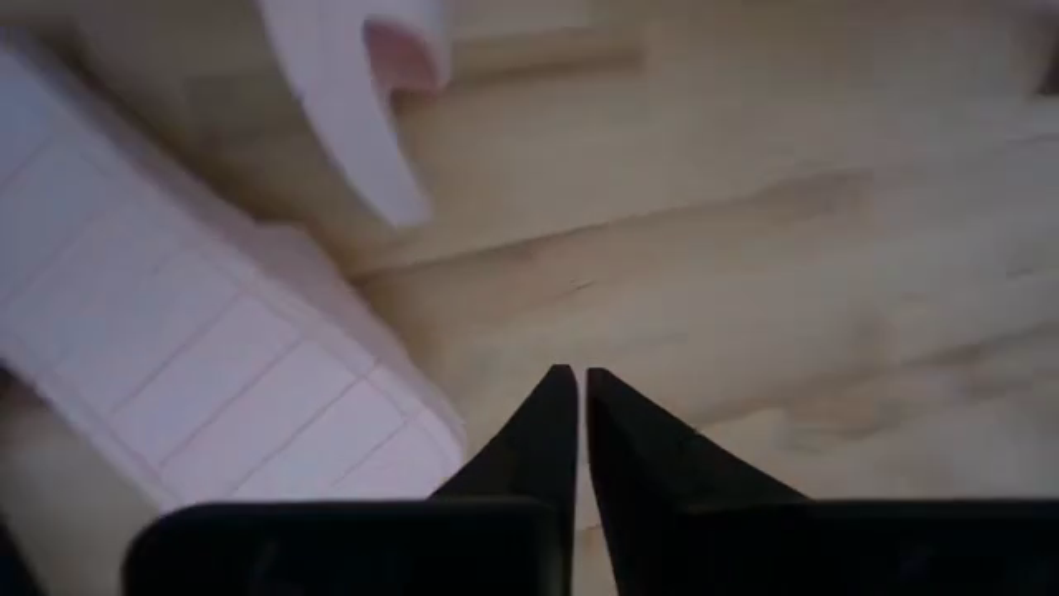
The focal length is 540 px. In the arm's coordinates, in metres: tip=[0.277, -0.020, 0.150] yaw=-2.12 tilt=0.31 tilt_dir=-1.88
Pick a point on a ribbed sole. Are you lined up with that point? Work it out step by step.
Ribbed sole: at (201, 365)
Going straight down, the gripper lands at: (452, 253)
Gap right in the image: about -0.104 m
Gap up in the image: about -0.027 m
Image right, in the arm's axes = (cos(yaw), sin(yaw)) = (cos(-2.12), sin(-2.12)) = (-0.522, -0.853)
Image up, in the arm's axes = (-sin(yaw), cos(yaw)) = (0.853, -0.522)
Move = gap right * image right + gap up * image up = -0.104 * (-0.522, -0.853) + (-0.027) * (0.853, -0.522) = (0.031, 0.103) m
Goal = tip + move = (0.277, -0.020) + (0.031, 0.103) = (0.308, 0.083) m
Length of the move = sqrt(0.031^2 + 0.103^2) = 0.108 m
Lined up (within 0.02 m)? 0.108 >= 0.02, so no
